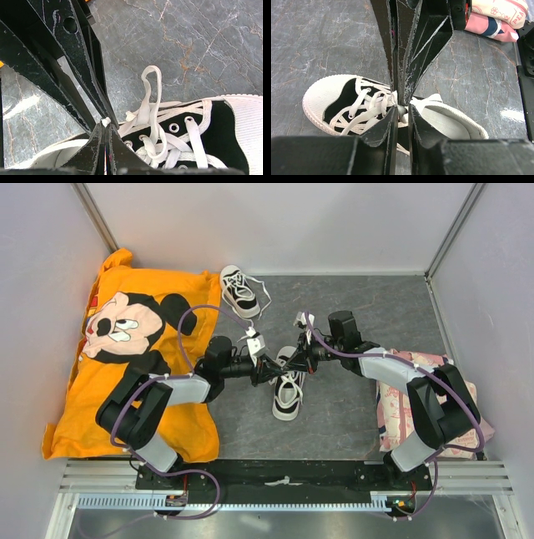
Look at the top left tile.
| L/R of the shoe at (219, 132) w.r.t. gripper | right |
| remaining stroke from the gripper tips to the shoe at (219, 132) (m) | 0.020 |
